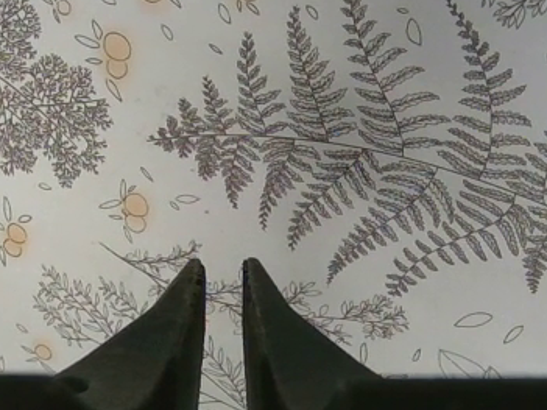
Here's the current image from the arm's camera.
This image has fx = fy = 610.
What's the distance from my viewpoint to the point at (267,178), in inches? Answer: 8.5 inches
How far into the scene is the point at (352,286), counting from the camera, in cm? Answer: 22.2 centimeters
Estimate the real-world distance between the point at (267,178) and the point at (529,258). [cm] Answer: 8.9 centimeters
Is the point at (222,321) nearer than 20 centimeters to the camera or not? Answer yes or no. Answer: no
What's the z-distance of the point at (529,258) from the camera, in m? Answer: 0.203 meters
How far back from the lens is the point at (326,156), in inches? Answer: 8.2 inches
